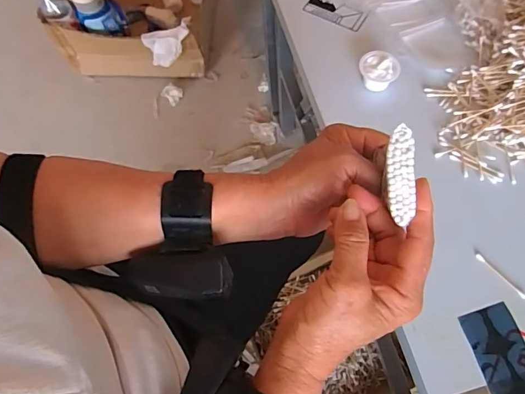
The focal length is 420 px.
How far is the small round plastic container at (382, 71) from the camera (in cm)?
58.3
